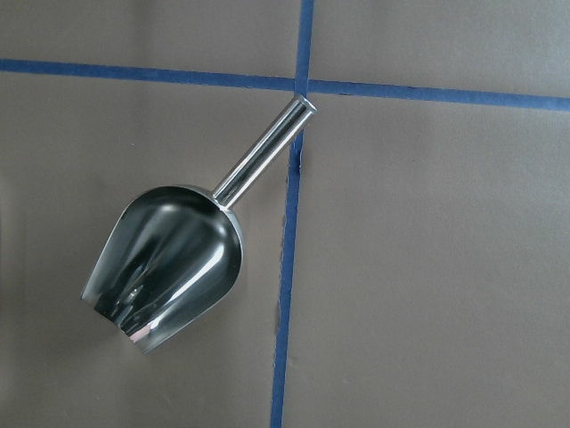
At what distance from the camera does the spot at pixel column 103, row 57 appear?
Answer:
~0.331 metres
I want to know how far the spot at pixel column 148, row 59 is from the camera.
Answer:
~0.331 metres
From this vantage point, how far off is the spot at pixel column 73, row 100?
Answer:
~0.334 metres
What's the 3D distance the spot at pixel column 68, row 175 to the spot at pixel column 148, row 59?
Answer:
~0.116 metres
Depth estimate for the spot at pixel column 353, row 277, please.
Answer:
~0.344 metres
